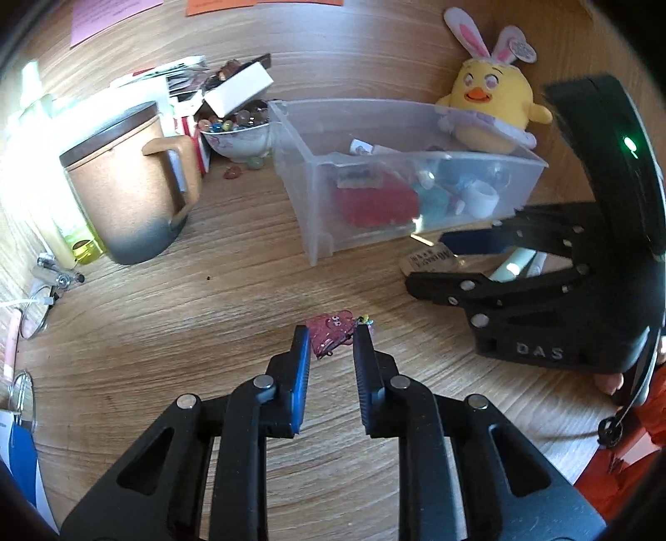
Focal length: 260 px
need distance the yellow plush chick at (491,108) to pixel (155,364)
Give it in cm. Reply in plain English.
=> The real-world distance between the yellow plush chick at (491,108) and pixel (155,364) is approximately 47 centimeters.
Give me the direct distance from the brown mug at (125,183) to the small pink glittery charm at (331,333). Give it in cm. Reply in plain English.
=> The distance of the brown mug at (125,183) from the small pink glittery charm at (331,333) is about 16 centimeters.
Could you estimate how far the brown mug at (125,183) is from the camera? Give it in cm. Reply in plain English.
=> The distance between the lens and the brown mug at (125,183) is 12 centimeters.
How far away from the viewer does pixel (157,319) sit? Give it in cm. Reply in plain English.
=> From the viewpoint of this photo, pixel (157,319) is 14 centimeters away.
